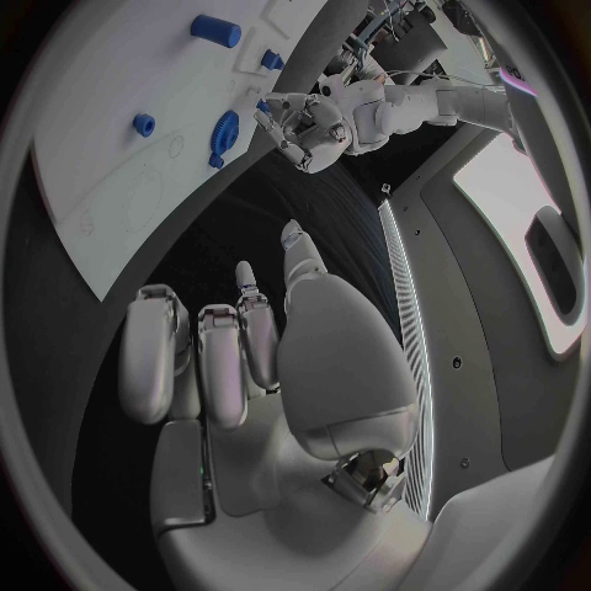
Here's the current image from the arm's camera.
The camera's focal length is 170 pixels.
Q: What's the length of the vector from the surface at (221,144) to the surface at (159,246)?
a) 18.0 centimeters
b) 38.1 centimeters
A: a)
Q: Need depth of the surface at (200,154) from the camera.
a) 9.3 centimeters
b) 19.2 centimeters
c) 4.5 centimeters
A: b)
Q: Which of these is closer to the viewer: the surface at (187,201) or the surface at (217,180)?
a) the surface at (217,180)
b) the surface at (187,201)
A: b)
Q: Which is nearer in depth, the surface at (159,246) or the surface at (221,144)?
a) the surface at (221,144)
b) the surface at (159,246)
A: a)
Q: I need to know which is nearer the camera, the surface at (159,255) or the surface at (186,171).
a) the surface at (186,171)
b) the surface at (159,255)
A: a)
